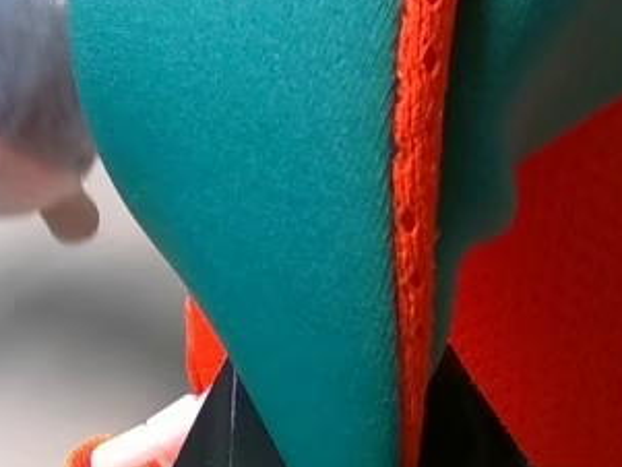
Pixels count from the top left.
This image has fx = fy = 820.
The camera's distance to the spot at pixel <558, 1> comes out to 7.3 centimetres.
From the lens, the spot at pixel <143, 100> is about 8.2 centimetres away.
The estimated distance from the spot at pixel <558, 1> to the spot at pixel <203, 120> is 3.3 centimetres.
Going straight from the spot at pixel <370, 397> to the spot at pixel <370, 75> covers 3.0 centimetres.
The estimated depth of the spot at pixel <203, 120> from the camera is 7.8 centimetres.
The camera's distance to the spot at pixel <521, 63> comes out to 7.4 centimetres.
The distance from the spot at pixel <143, 100> to the spot at pixel <271, 158> is 1.6 centimetres.
